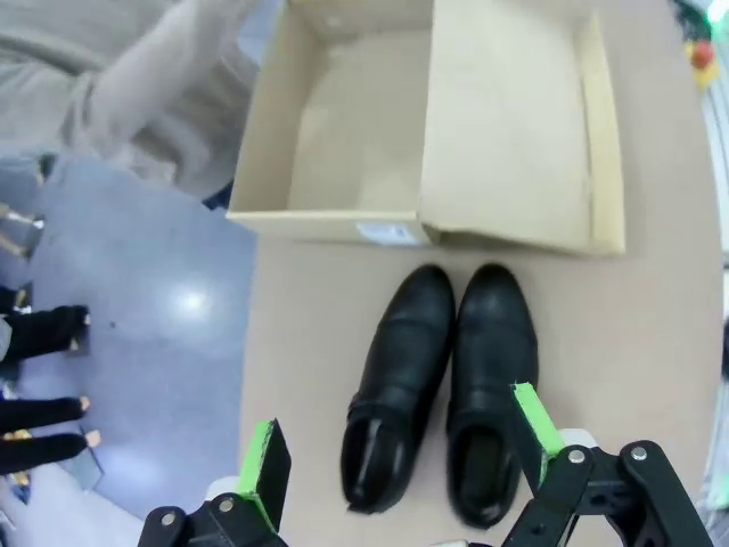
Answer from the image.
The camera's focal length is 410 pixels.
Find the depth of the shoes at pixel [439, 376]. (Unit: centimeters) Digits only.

41

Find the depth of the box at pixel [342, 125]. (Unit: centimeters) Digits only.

53

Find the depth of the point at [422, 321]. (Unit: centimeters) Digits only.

42

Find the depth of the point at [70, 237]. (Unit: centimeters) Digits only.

203

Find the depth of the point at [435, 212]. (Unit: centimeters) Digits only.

36

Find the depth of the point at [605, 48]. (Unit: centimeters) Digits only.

43

